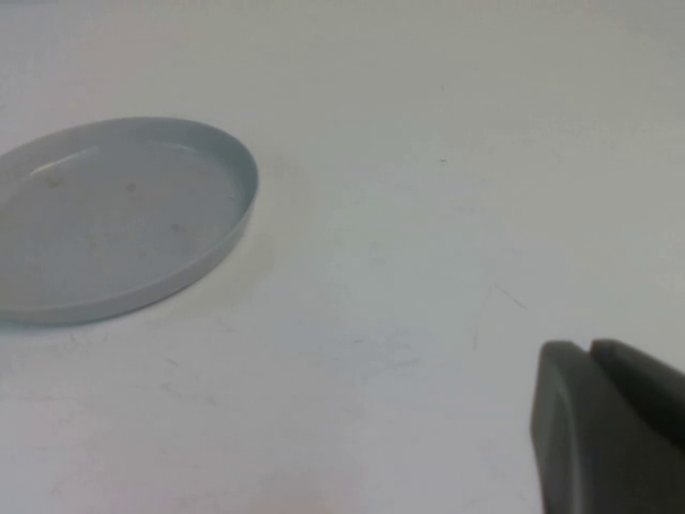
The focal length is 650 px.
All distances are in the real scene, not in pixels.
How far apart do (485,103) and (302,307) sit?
0.805 feet

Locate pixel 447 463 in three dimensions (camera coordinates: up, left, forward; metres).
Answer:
(-0.078, -0.043, 0.263)

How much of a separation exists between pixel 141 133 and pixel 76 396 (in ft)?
0.734

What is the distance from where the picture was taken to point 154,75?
553mm

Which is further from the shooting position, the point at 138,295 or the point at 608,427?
the point at 138,295

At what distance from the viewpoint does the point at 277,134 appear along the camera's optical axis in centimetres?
46.9

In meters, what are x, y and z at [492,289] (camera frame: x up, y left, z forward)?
(-0.010, -0.079, 0.337)

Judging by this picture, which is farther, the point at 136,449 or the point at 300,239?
the point at 300,239

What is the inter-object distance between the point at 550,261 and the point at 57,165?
0.328 m

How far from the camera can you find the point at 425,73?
0.529 metres

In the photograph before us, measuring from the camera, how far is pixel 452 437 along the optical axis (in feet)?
0.893

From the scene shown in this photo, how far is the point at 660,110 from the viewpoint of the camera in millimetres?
463

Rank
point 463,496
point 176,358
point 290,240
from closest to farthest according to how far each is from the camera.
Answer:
point 463,496 → point 176,358 → point 290,240

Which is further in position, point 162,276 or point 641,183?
point 641,183

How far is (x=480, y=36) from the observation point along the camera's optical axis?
577mm

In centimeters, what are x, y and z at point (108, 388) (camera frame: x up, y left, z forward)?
(-5.4, 10.7, 30.3)

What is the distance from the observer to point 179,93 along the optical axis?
0.524 metres

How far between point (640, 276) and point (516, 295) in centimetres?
6.6

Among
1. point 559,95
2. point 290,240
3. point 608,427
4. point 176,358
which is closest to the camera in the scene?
point 608,427

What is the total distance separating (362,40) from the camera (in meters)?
0.586

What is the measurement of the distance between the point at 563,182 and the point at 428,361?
6.72 inches

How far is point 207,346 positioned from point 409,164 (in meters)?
0.190

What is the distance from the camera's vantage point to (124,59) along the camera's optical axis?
0.581m
